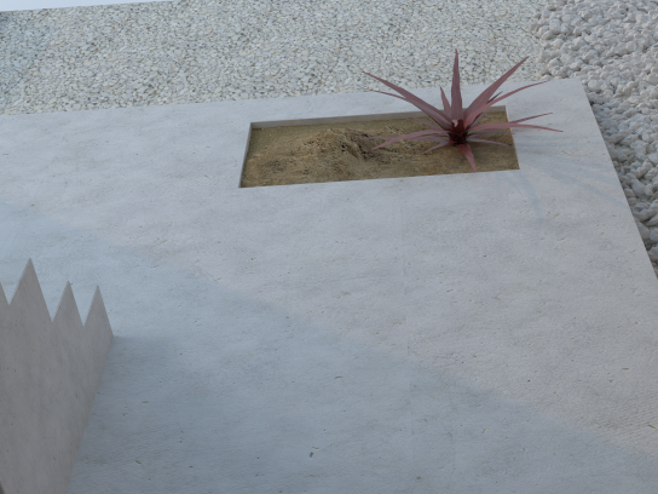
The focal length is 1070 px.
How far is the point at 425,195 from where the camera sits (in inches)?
149

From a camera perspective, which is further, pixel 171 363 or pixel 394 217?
pixel 394 217

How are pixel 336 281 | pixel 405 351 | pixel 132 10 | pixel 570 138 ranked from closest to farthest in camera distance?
pixel 405 351 → pixel 336 281 → pixel 570 138 → pixel 132 10

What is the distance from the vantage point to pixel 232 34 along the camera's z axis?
5.61 metres

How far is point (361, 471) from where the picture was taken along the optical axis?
8.58ft

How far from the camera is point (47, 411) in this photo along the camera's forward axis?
2.62 m

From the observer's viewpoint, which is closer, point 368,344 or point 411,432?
point 411,432

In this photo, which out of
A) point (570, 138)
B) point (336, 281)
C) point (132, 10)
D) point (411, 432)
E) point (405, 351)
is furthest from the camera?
point (132, 10)

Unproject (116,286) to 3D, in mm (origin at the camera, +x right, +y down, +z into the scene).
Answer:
(-666, 130, 3475)

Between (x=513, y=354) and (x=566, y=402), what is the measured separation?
0.84ft

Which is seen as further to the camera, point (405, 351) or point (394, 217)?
point (394, 217)

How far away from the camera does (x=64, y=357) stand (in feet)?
9.13

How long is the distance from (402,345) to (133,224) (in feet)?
3.97

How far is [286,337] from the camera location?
10.3ft

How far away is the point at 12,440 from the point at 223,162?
6.34ft

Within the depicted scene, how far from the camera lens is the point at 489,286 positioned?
326cm

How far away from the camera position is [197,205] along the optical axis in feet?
12.7

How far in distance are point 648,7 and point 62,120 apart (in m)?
2.84

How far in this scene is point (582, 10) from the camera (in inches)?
213

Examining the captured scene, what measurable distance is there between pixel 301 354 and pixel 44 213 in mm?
1330

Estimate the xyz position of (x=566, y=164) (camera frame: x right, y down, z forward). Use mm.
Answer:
(859, -300, 3885)

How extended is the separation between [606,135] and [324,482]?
2.24 metres

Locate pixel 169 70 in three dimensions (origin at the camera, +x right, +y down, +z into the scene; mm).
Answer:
(-730, -803, 5272)
